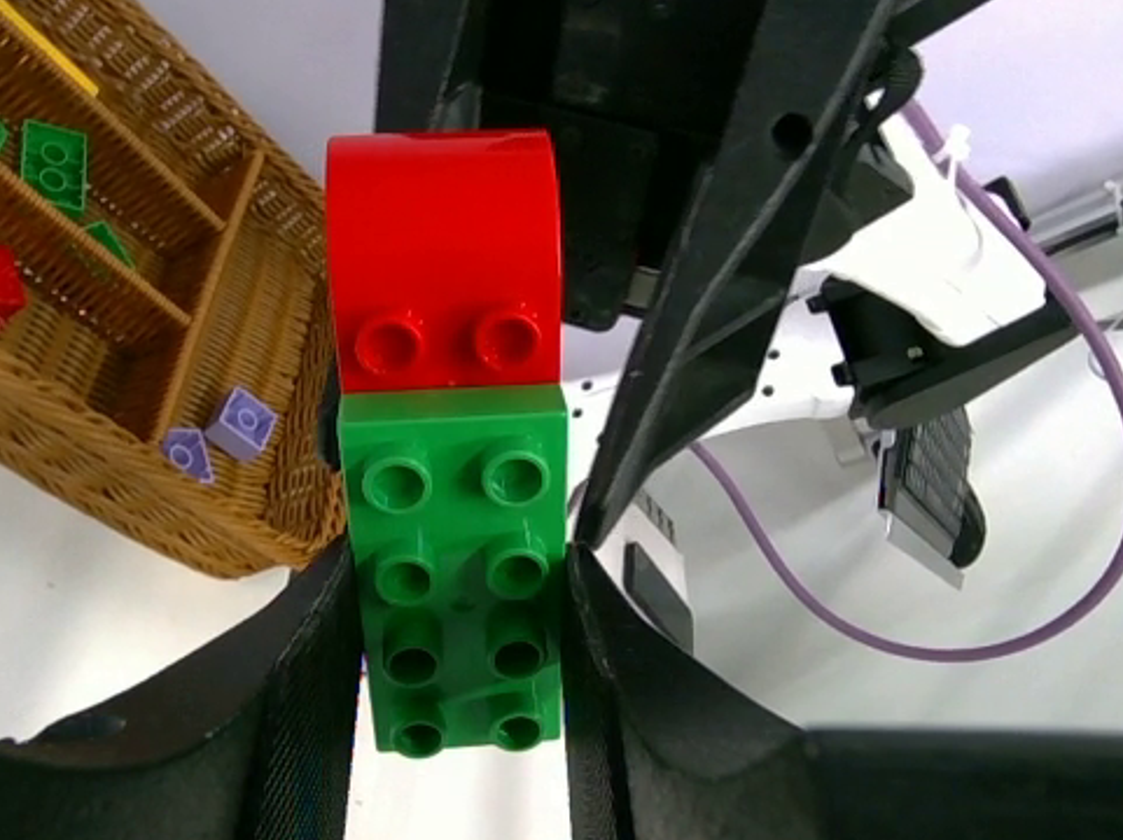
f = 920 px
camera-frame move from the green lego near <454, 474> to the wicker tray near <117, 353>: 20.6 cm to the left, 5.6 cm up and 37.7 cm forward
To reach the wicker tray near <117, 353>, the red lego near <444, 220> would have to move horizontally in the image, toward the left.
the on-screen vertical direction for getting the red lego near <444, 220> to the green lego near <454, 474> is down
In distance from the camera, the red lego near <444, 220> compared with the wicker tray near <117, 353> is closer.
